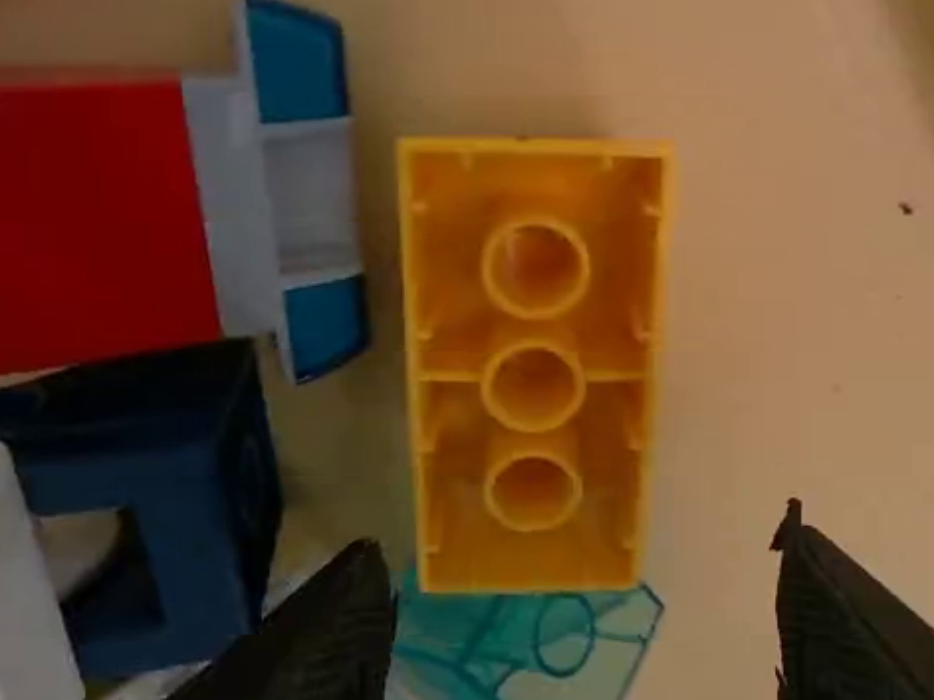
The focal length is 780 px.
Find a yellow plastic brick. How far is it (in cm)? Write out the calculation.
Position in the image: (534, 236)
Opposite edges: (409, 365), (657, 365)
Size in pixels = 657 - 409 = 248 px
Actual size: about 3.2 cm
Depth = focal length * actual size / size in pixels = 780 * 3.2 / 248 = 10.1 cm
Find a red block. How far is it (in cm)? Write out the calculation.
Position in the image: (68, 244)
Opposite edges: (65, 84), (75, 362)
Size in pixels = sqrt((75 - 65)^2 + (362 - 84)^2) = 278 px
Actual size: about 3.2 cm
Depth = focal length * actual size / size in pixels = 780 * 3.2 / 278 = 9.0 cm
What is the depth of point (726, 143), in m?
0.12
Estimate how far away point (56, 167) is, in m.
0.09
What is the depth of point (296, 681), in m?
0.07
